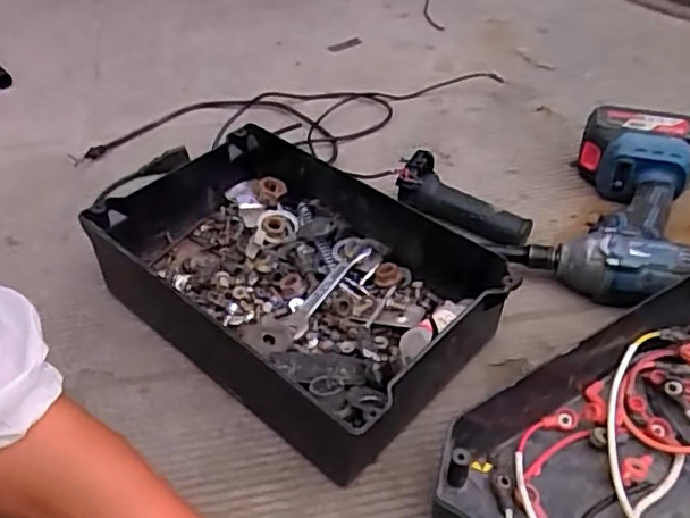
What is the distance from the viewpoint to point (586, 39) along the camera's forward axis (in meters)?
1.038

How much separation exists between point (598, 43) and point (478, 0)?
0.228m

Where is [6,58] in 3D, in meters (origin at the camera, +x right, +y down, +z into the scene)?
(-0.518, -0.306, 1.025)

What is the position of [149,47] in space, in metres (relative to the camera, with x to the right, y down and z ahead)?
(-0.289, -0.312, 0.993)

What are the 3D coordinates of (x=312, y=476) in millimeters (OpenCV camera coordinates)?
(-24, 162, 504)

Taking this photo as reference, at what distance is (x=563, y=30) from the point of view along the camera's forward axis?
1.048 m

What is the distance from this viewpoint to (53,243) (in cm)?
69.6

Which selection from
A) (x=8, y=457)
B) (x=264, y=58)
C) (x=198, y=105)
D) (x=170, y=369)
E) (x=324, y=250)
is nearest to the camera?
(x=8, y=457)

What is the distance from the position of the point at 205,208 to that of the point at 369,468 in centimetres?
31.4

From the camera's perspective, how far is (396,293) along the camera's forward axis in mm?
616

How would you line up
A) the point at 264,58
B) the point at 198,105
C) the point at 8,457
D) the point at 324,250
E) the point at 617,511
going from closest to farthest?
1. the point at 8,457
2. the point at 617,511
3. the point at 324,250
4. the point at 198,105
5. the point at 264,58

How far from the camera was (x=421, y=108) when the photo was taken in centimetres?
87.6

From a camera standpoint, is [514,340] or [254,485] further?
[514,340]

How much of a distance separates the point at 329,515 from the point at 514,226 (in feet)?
1.097

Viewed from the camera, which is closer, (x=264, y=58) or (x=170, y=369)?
(x=170, y=369)

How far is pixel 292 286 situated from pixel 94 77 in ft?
1.744

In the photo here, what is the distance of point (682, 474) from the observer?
506 mm

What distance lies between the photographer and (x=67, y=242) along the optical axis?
694 millimetres

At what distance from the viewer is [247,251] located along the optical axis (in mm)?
640

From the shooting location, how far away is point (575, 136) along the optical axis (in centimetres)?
82.8

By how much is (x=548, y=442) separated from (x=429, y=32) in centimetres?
71.6

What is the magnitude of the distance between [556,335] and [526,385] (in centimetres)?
13.4
